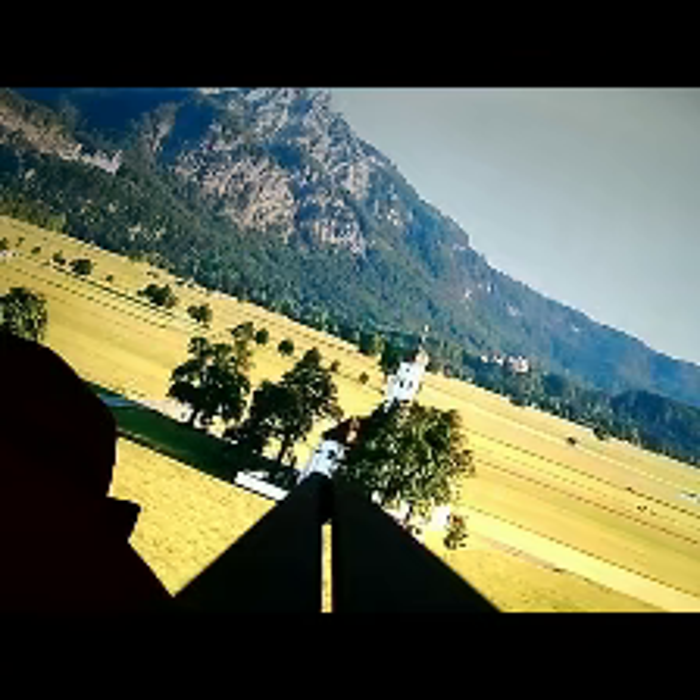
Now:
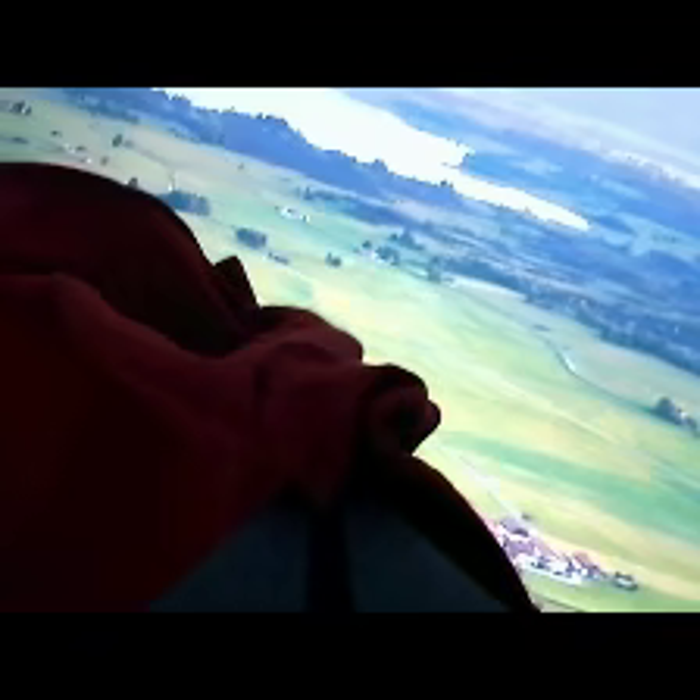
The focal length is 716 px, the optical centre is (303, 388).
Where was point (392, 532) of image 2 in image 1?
on the gripper
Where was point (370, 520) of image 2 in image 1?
on the gripper
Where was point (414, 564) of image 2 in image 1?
on the gripper
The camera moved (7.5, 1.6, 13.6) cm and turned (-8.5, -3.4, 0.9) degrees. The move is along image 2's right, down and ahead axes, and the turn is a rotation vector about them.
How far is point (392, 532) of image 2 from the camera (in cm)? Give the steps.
In image 1: it moves with the camera, so can't triangulate
Estimated depth ≈ 12.8 cm
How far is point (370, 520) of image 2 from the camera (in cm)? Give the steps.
In image 1: it moves with the camera, so can't triangulate
Estimated depth ≈ 13.5 cm
